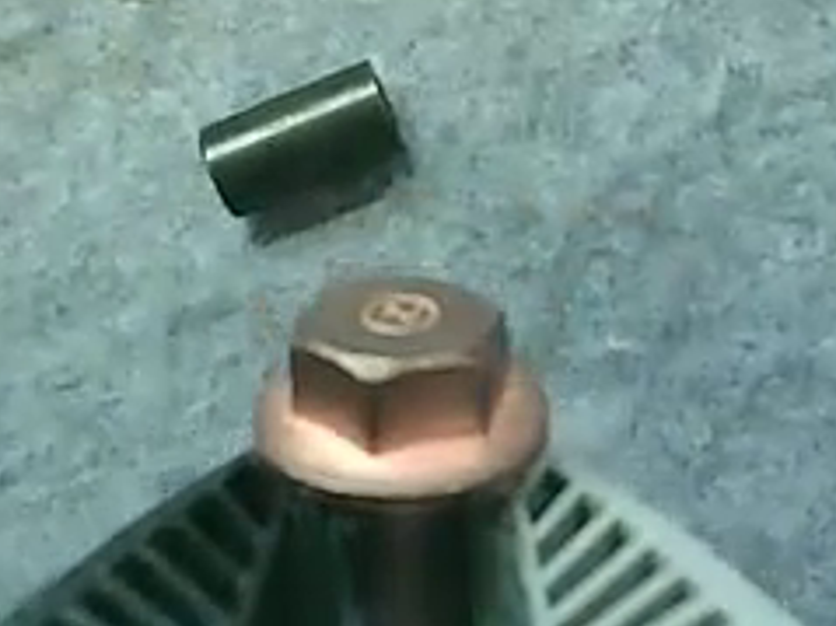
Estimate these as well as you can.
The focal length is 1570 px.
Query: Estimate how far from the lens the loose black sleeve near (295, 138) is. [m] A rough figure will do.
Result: Approx. 0.28 m
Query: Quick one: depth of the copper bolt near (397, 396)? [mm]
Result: Approx. 109 mm
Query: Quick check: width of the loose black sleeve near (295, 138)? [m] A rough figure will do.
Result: Approx. 0.02 m
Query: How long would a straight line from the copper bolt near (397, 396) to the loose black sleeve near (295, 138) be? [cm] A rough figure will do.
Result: Approx. 18 cm
